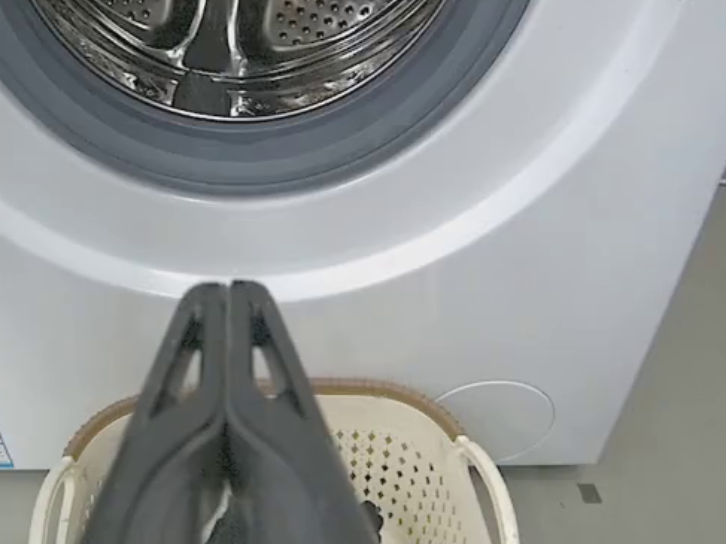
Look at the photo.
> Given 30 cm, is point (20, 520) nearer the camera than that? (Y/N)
N
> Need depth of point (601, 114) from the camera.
roughly 45.7 cm
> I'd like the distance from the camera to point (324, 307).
roughly 52.4 cm
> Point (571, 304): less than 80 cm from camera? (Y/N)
Y
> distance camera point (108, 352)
roughly 53.4 cm
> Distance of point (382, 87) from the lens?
roughly 46.3 cm
